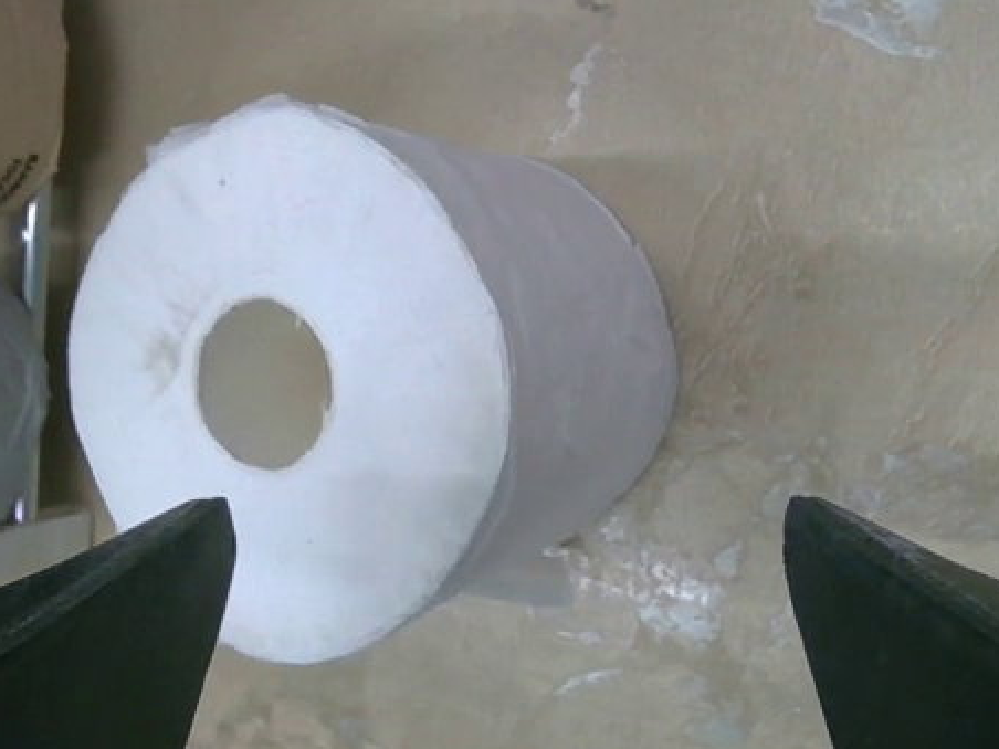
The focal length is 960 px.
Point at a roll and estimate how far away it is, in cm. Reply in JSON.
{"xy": [372, 343], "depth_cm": 18.3}
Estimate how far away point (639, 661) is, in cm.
26.6
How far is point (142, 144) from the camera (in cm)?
35.0
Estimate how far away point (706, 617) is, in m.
0.26
